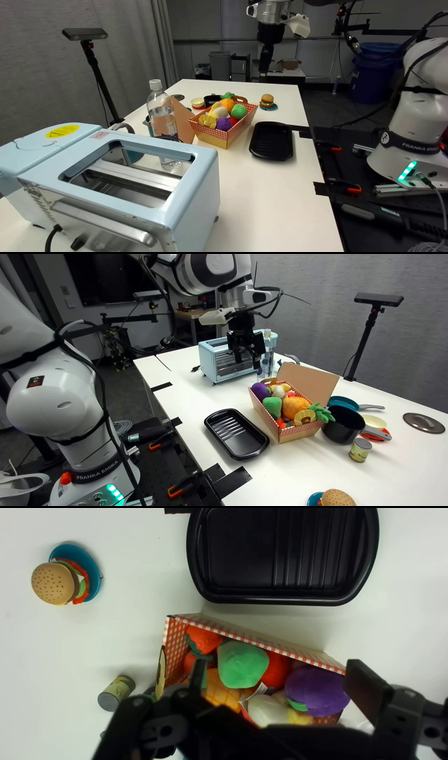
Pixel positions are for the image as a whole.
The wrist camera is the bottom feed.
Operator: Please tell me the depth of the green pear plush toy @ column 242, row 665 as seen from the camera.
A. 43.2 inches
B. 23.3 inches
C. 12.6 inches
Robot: C
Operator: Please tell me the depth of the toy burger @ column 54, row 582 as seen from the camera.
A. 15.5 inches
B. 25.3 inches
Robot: A
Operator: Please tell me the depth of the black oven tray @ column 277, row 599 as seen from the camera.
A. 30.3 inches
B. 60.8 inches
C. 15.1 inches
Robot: C
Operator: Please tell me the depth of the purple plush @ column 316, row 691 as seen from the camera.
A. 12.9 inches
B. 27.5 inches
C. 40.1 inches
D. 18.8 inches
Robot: A
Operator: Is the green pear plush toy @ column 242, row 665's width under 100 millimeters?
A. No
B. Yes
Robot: B
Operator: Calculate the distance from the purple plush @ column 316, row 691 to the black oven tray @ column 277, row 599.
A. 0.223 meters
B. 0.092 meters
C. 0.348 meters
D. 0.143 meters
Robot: D
